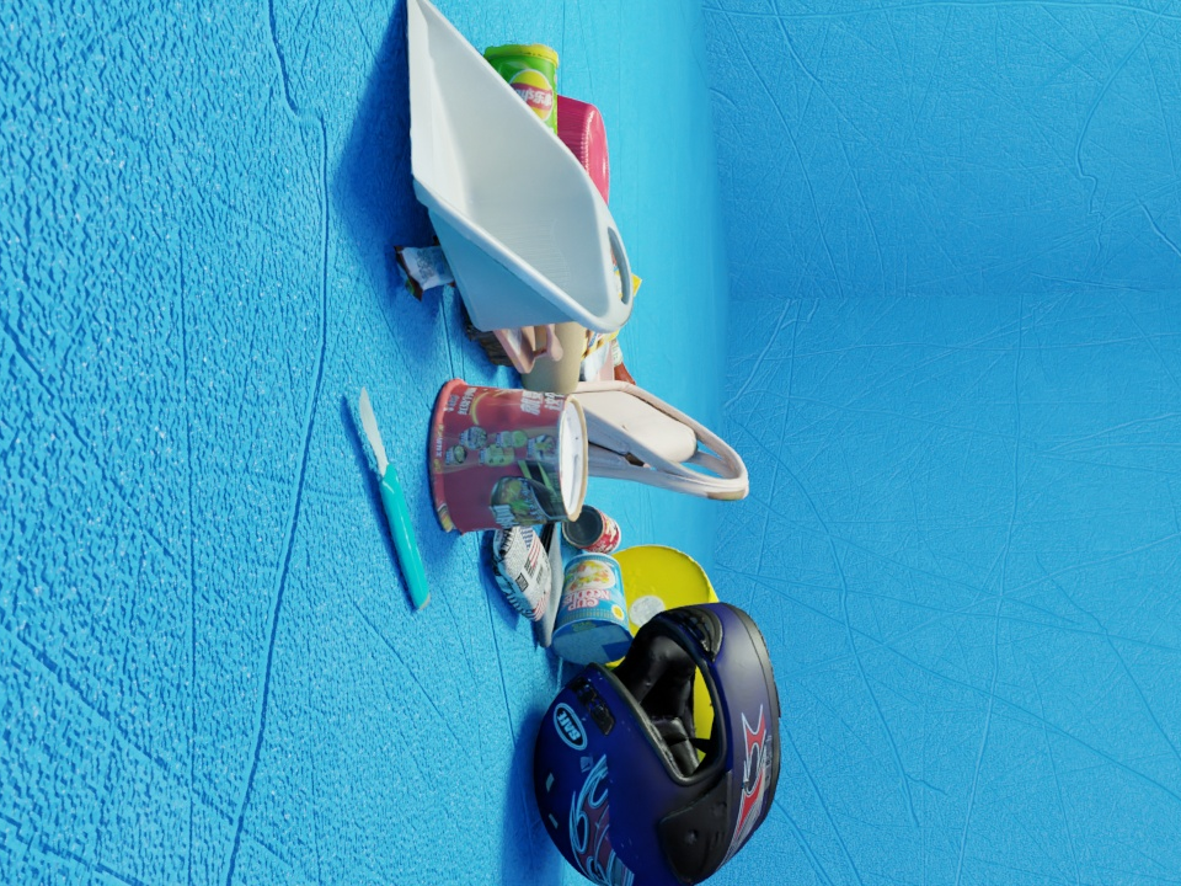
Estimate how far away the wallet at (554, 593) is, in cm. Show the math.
Endpoints: (556, 523), (546, 647)
Physical size ≈ 14.1 cm
Size in pixels = √((556 − 546)² + (647 − 523)²) = 124 px
Focal length ≈ 1130 px
Distance = focal length × physical size ÷ size in pixels = 1130 × 14.1 ÷ 124 = 128.5 cm
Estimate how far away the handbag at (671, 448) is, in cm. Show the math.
Endpoints: (576, 386), (747, 494)
Physical size ≈ 22.4 cm
Size in pixels = √((747 − 576)² + (494 − 386)²) = 202 px
Distance = focal length × physical size ÷ size in pixels = 1130 × 22.4 ÷ 202 = 125.3 cm
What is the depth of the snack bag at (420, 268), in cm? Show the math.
Endpoints: (399, 245), (421, 300)
Physical size ≈ 4.5 cm
Size in pixels = √((421 − 399)² + (300 − 245)²) = 59 px
Distance = focal length × physical size ÷ size in pixels = 1130 × 4.5 ÷ 59 = 86.2 cm
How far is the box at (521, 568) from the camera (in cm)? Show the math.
Endpoints: (514, 527), (531, 621)
Physical size ≈ 9.5 cm
Size in pixels = √((531 − 514)² + (621 − 527)²) = 96 px
Distance = focal length × physical size ÷ size in pixels = 1130 × 9.5 ÷ 96 = 111.8 cm
